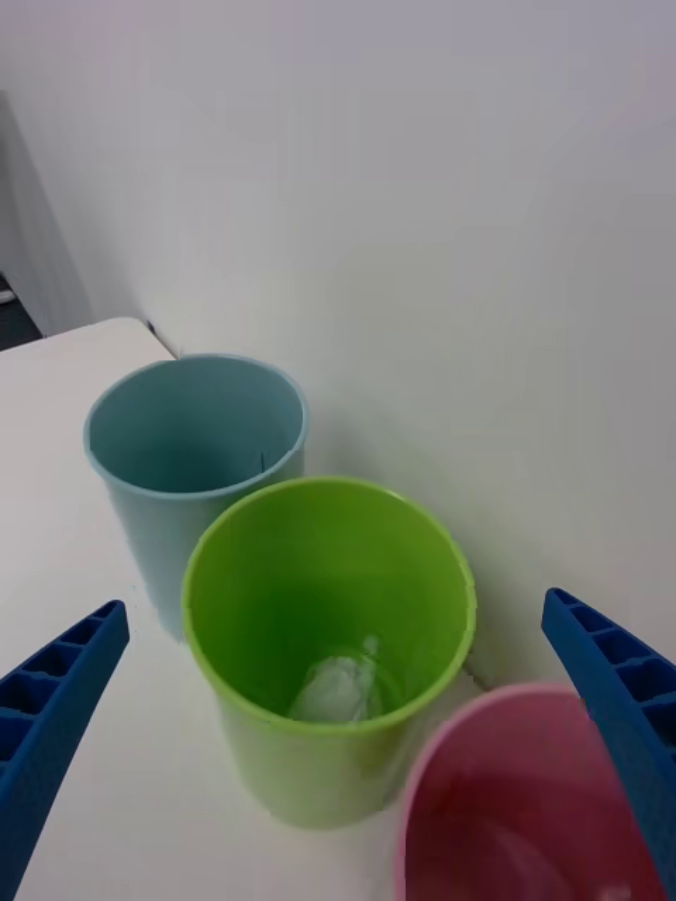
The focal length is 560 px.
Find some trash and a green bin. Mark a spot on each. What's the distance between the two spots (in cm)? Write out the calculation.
Trash: at (331, 690), depth ≈ 45.5 cm
Green bin: at (268, 589), depth ≈ 42.4 cm
Gap across the image ≈ 10.4 cm
Depth gap = 45.5 - 42.4 = 3.1 cm
Distance = √(gap across the image² + depth gap²) = √(10.4² + 3.1²) = 10.9 cm
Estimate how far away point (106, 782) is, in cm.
43.3
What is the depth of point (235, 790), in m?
0.43
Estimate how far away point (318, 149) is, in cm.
41.6
